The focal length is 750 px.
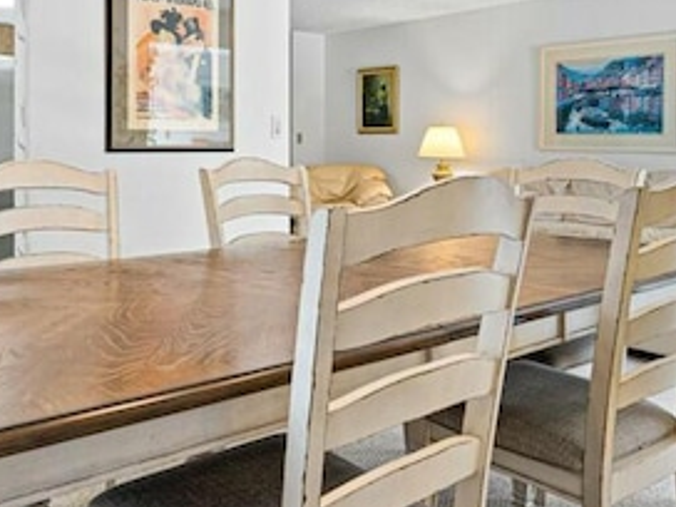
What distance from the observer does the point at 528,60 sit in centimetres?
708

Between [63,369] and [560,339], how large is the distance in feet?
3.47

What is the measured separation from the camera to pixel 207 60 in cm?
352

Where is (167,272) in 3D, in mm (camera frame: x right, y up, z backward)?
(-414, -44, -1769)

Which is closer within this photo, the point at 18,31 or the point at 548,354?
the point at 548,354

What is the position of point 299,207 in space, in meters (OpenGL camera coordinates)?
(-0.14, 0.16, -2.54)

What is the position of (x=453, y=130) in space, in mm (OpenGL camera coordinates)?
(1043, 1185, -7371)

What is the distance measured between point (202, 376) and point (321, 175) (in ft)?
21.8

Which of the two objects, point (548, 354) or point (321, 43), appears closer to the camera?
point (548, 354)

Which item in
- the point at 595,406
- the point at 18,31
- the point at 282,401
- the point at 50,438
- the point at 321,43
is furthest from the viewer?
the point at 321,43

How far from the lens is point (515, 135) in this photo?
23.7 feet

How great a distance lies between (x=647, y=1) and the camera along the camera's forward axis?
21.0 feet

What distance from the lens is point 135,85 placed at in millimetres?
3222

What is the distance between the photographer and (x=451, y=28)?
24.7ft

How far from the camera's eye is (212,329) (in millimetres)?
1207

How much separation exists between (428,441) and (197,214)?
2.00 meters

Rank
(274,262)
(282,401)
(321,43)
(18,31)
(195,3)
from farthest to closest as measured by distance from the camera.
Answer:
(321,43) → (195,3) → (18,31) → (274,262) → (282,401)

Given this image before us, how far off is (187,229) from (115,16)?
1.04 meters

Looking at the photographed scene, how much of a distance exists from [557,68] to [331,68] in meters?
2.62

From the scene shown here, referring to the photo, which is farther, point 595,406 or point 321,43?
point 321,43

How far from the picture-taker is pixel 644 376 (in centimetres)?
160

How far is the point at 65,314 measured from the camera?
50.8 inches

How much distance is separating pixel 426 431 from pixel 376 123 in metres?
6.59
